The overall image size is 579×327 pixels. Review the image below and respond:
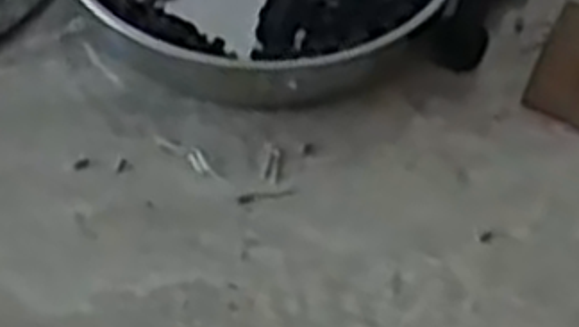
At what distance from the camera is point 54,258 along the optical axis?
41.3 cm

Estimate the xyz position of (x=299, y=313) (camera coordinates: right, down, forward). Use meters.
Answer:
(0.003, 0.044, 0.403)

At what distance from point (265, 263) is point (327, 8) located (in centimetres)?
10.0

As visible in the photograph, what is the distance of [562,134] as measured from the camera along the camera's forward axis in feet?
1.493

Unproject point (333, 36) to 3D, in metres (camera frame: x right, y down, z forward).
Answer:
(0.015, -0.043, 0.461)

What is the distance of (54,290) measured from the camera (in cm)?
40.6

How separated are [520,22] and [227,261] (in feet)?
0.495

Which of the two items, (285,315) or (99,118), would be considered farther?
(99,118)

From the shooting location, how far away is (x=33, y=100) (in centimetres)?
45.5

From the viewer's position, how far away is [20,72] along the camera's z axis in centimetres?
46.1

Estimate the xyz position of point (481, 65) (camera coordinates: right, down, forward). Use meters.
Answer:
(0.066, -0.034, 0.472)

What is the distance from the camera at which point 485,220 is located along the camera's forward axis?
430 millimetres

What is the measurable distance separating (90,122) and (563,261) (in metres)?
0.158

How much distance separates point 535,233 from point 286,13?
0.367 ft

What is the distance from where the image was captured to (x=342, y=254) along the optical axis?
416 mm

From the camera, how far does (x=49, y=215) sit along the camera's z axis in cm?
42.2

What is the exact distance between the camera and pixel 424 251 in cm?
42.0

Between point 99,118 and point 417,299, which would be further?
point 99,118

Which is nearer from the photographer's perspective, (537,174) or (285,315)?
(285,315)

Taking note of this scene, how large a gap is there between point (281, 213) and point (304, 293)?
0.031 m
